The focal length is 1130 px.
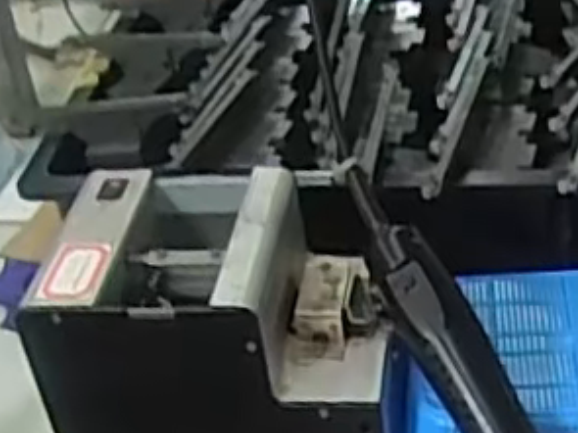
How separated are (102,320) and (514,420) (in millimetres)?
212

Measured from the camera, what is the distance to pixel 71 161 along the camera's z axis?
79.5 cm

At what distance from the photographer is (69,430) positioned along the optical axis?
0.627 meters

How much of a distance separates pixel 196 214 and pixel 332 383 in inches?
5.72

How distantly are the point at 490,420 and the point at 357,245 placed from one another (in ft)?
0.559

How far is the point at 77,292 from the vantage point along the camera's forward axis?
585 millimetres

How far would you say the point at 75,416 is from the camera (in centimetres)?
62.1

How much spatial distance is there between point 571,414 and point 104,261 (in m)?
0.259

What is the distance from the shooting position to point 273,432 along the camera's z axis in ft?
1.971

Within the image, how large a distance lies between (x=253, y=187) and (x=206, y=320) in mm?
106

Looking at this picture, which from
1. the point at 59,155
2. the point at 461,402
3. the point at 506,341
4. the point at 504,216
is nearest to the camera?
the point at 461,402

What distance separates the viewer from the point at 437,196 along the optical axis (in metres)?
0.684

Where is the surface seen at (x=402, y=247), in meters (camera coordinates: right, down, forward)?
(0.060, 0.017, 0.595)

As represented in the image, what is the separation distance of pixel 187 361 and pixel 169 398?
3.1 centimetres

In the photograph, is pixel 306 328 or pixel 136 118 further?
pixel 136 118

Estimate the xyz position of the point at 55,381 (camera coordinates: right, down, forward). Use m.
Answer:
(-0.122, 0.086, 0.607)

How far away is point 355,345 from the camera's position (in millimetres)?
612

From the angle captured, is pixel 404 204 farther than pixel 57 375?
Yes

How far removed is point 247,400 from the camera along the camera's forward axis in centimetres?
59.0

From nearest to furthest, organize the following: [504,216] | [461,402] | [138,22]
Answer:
[461,402]
[504,216]
[138,22]

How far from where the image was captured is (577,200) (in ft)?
2.191

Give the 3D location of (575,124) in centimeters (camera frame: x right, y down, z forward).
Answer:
(18.8, -6.1, 72.9)
